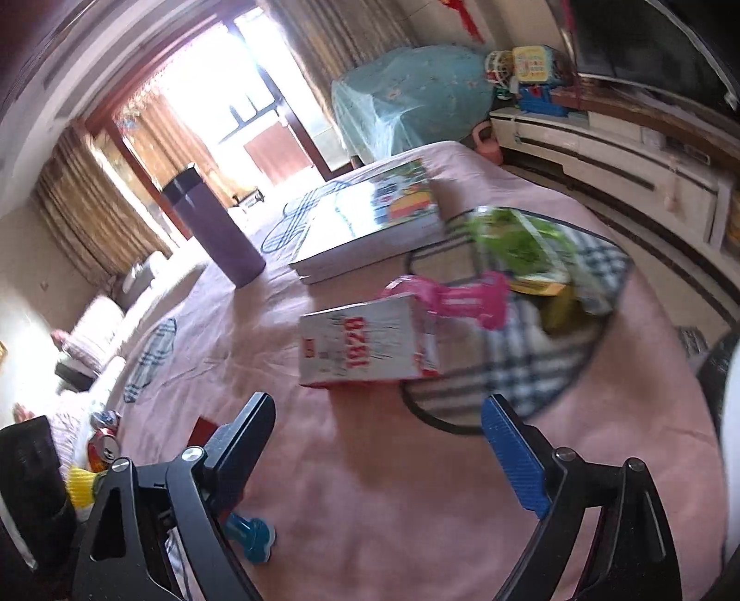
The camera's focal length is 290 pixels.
Estimate the distance that separates the white-and-red carton located at [366, 342] and the point at [382, 437]. Give it in inches. Reply in plain English. Answer: About 2.3 in.
The point at [212, 180] and the point at [317, 90]: distance? Give it in inches. Reply in plain English. Answer: Around 81.2 in, point to point.
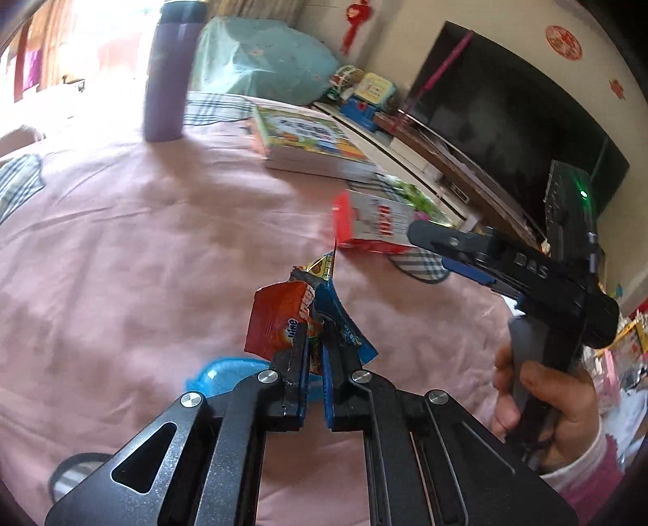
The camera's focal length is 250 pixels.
Estimate the distance that separates the pink tablecloth located at [122, 243] and the point at [280, 420]. Give it in inches. Reply in plain English. Answer: About 6.8 in.
The blue toy located at [219, 374] and the point at [389, 331]: distance? Give it in inches. Reply in plain English. Answer: Around 5.3 in, point to point.
